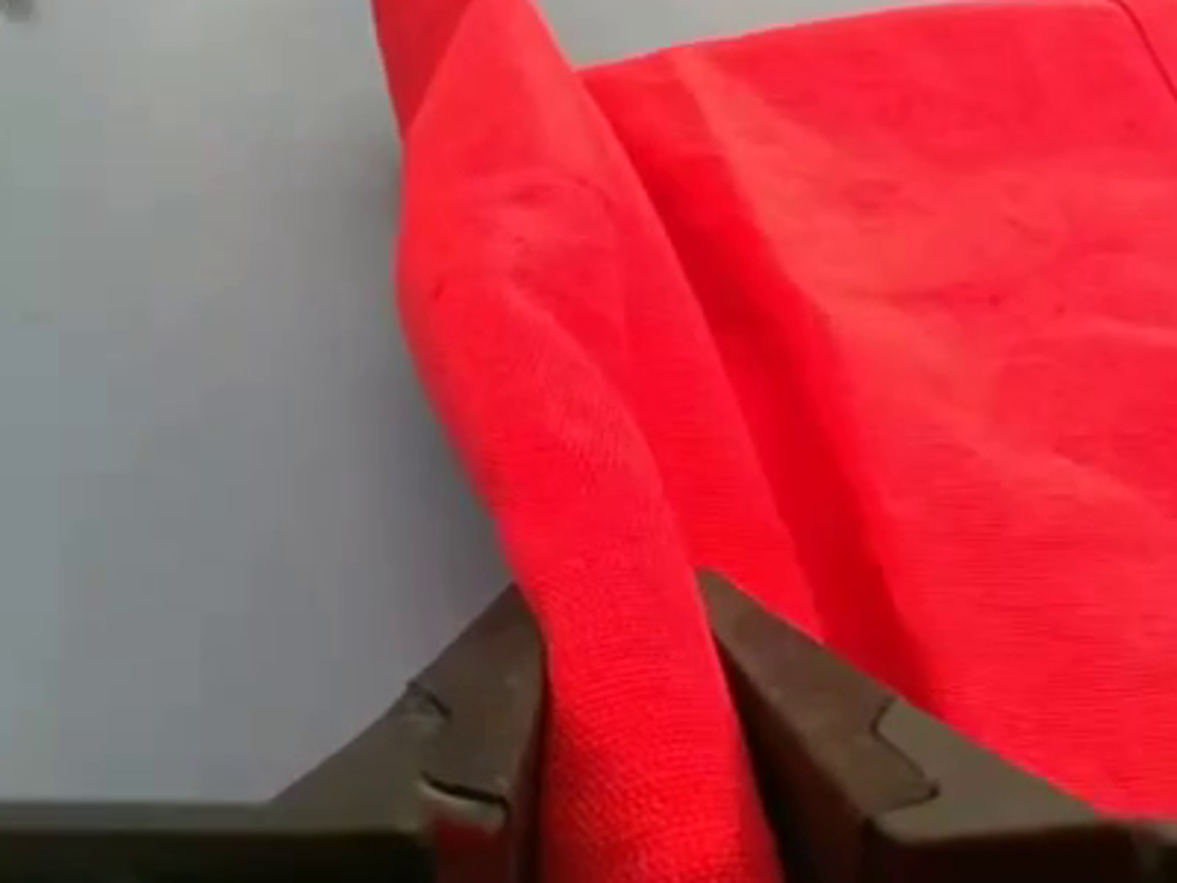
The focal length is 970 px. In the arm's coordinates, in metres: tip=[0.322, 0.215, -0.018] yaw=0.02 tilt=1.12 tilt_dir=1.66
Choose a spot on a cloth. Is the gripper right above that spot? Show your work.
Cloth: at (919, 328)
Where the gripper would land: (619, 607)
Offset right in the picture ≈ 0.052 m
Offset up in the picture ≈ 0.060 m
Picture right, in the arm's axes = (cos(yaw), sin(yaw)) = (cos(0.02), sin(0.02)) = (1.000, 0.020)
Picture up, in the arm's axes = (-sin(yaw), cos(yaw)) = (-0.020, 1.000)
Move = offset right × picture right + offset up × picture up = 0.052 × (1.000, 0.020) + 0.060 × (-0.020, 1.000) = (0.051, 0.061) m
Goal = tip + move = (0.322, 0.215) + (0.051, 0.061) = (0.373, 0.276) m
Distance to move = √(0.051² + 0.061²) = 0.080 m
Lined up (within 0.02 m)? 0.080 ≥ 0.02, so no
